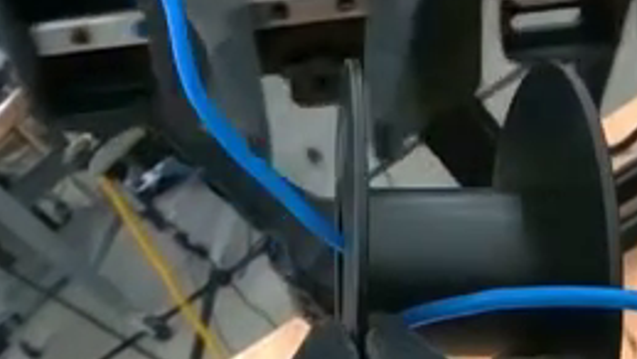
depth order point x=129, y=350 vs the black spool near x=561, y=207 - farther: point x=129, y=350
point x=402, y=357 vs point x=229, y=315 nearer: point x=402, y=357
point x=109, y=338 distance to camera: 3.3 m
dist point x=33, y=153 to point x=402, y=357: 3.2 m
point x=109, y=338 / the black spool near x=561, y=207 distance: 3.4 m
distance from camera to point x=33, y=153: 3.0 m
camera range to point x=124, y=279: 3.3 m
